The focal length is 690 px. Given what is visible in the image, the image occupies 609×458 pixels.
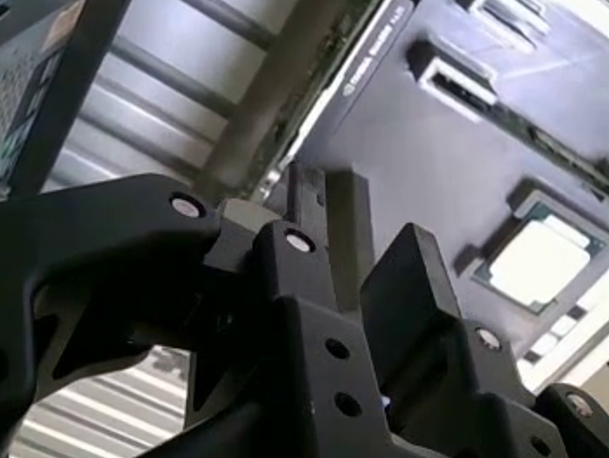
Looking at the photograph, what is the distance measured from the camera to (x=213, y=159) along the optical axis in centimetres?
34.8

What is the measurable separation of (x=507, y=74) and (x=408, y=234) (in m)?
0.199

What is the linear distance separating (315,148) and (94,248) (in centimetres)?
18.0

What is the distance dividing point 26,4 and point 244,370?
0.198 m

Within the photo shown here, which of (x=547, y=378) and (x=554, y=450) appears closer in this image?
(x=554, y=450)

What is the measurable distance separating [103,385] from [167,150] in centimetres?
17.1

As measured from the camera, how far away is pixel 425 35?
1.026 feet

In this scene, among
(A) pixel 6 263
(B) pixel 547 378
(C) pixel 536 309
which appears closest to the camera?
(A) pixel 6 263

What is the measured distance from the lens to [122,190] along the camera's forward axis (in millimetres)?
103

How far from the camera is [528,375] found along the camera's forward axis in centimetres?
41.9

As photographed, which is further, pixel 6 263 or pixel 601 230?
pixel 601 230

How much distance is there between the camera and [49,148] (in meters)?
0.329

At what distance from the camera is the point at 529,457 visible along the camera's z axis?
8.5 cm

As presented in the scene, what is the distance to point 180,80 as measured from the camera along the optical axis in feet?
1.093

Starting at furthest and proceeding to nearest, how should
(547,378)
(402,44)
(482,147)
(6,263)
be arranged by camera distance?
(547,378), (482,147), (402,44), (6,263)

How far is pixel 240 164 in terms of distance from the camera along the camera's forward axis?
0.346 metres

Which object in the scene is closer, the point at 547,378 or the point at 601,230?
the point at 601,230

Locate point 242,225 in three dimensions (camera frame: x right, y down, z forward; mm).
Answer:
(-11, -1, 121)

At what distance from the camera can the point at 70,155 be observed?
0.354 meters

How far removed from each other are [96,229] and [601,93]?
0.292 metres

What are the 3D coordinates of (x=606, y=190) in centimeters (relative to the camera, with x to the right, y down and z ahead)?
(14.3, -1.8, 32.1)

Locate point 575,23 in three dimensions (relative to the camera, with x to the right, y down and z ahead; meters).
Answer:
(0.122, -0.093, 0.308)

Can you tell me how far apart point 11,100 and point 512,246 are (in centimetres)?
24.0
